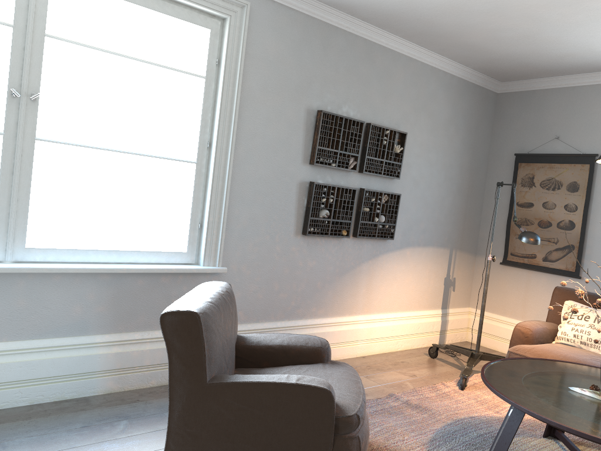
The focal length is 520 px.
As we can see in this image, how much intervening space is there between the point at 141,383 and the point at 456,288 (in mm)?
3408

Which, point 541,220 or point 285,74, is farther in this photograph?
point 541,220

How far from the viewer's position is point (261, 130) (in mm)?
3685

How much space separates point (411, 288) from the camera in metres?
4.94

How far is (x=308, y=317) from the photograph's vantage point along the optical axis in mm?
4158

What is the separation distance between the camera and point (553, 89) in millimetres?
5047

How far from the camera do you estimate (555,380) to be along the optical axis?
9.23 feet

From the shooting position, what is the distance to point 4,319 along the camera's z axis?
110 inches

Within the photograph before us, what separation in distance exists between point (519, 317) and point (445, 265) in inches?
34.7

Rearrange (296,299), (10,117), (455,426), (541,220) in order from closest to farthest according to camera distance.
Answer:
(10,117) → (455,426) → (296,299) → (541,220)

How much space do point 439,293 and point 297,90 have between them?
2618 millimetres

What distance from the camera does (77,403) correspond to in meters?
2.96

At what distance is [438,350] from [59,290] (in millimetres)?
3510

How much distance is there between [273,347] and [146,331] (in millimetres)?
978

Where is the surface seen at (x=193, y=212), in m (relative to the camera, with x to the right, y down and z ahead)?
(-0.71, -0.07, 3.46)

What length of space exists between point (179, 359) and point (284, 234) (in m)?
1.87

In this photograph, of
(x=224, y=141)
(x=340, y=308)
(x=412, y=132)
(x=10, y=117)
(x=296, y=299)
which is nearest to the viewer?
(x=10, y=117)

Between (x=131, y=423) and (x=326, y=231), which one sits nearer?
(x=131, y=423)

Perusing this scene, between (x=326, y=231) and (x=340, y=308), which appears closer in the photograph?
(x=326, y=231)

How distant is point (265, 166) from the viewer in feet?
12.3

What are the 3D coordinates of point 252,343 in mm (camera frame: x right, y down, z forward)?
(-257, 651, 2799)

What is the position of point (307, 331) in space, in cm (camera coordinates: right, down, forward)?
(5, 87, 413)

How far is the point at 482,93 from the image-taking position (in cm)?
533
